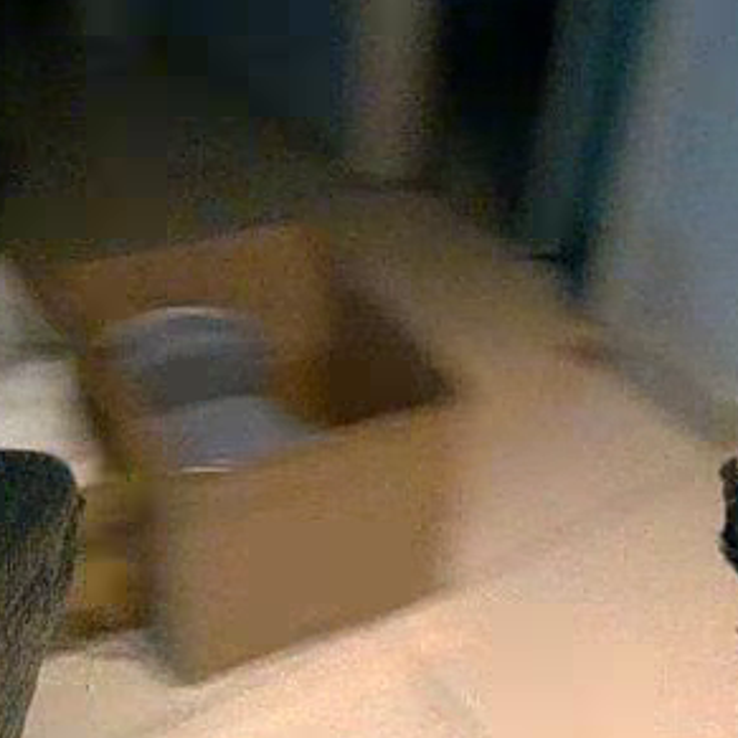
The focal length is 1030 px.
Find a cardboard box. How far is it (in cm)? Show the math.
Position in the image: (292, 546)
Edge pixels: (128, 467), (431, 358)
Size in the image = sqrt((431 - 128)^2 + (467 - 358)^2) = 322 px
True size: about 29.4 cm
Distance = focal length * true size / size in the image = 1030 * 29.4 / 322 = 94.0 cm
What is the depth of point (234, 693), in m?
0.950
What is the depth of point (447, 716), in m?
0.934
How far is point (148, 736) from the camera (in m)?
0.919
